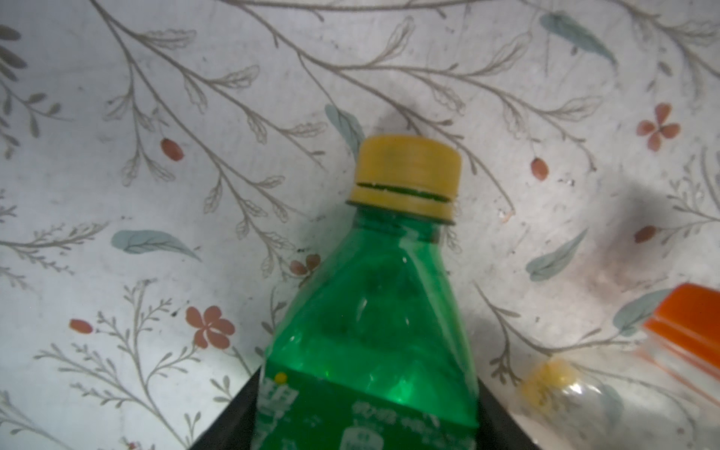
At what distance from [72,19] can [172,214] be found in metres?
0.062

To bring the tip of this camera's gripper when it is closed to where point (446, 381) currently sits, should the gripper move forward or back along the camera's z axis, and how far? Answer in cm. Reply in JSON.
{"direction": "back", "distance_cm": 2.7}

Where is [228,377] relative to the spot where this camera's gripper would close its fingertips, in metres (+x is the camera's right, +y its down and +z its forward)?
(-0.055, 0.009, 0.012)

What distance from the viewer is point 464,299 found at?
0.100m

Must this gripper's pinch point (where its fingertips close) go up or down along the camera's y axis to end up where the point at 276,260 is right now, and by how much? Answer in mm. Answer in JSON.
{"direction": "up", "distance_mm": 38}

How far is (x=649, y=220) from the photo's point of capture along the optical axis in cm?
9.5

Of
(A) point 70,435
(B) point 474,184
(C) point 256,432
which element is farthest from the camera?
(A) point 70,435

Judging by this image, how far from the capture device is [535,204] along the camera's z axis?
9.3cm

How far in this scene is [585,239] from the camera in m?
0.096

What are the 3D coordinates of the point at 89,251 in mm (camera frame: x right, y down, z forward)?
(-102, 9, 95)

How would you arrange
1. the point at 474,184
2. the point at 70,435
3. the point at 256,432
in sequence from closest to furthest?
the point at 256,432, the point at 474,184, the point at 70,435

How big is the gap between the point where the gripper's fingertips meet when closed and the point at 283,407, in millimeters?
34

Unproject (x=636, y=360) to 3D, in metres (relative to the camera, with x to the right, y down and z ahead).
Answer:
(0.117, 0.054, 0.107)

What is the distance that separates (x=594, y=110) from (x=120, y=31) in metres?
0.159

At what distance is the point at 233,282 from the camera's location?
0.322ft

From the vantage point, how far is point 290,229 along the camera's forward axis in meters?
0.094

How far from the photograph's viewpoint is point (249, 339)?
0.103 metres

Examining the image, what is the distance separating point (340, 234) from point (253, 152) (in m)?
0.041

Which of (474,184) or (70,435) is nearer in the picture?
(474,184)

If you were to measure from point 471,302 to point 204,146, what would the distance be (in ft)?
0.372

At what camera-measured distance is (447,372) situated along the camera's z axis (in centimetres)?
6.8

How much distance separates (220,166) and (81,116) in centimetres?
4.8

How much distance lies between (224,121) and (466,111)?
3.27 inches

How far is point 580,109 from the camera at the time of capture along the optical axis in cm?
8.7

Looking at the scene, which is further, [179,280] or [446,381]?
[179,280]

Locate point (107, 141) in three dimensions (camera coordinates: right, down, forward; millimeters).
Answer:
(-88, -27, 87)
